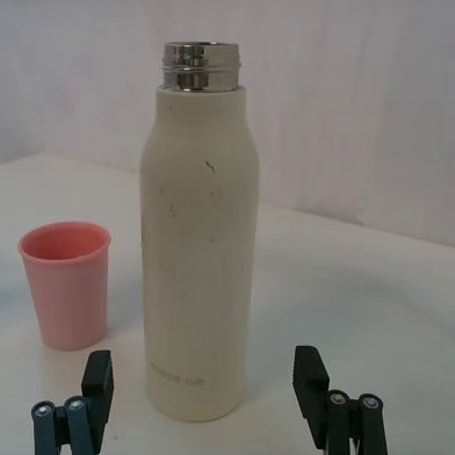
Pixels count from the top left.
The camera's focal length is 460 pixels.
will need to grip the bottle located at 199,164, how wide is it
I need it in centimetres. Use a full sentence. The real-world width of the bottle located at 199,164 is close to 6 cm.
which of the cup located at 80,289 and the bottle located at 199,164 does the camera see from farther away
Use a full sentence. Of the cup located at 80,289 and the bottle located at 199,164, the camera is farther from the cup.
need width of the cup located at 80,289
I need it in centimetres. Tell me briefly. For the cup located at 80,289, the width is 6 cm.
